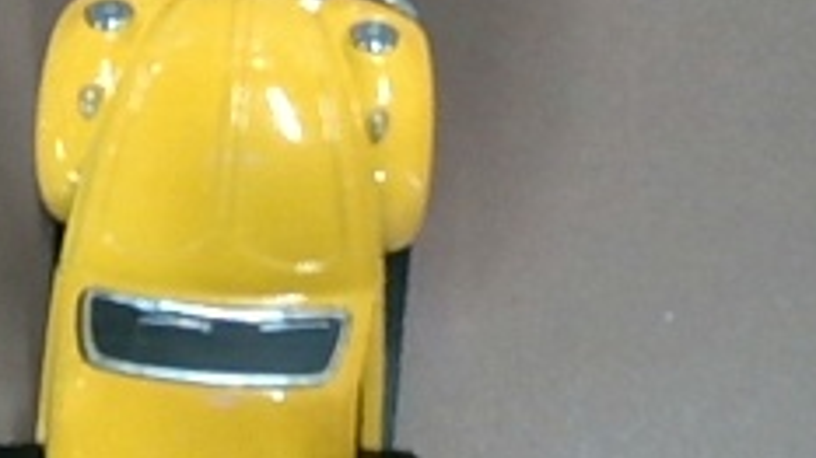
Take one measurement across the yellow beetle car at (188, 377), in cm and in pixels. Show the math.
True size ≈ 3.9 cm
Edges: (48, 366), (393, 395)
Size in the image = √((393 - 48)² + (395 - 366)²) = 346 px
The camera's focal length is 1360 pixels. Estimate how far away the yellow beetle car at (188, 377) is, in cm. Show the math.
Distance = focal length · true size / size in the image = 1360 · 3.9 / 346 = 15.3 cm
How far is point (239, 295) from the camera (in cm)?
14.9
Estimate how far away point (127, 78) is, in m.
0.155
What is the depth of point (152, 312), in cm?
14.8
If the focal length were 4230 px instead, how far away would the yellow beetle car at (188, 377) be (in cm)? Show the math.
Distance = focal length · true size / size in the image = 4230 · 3.9 / 346 = 47.7 cm
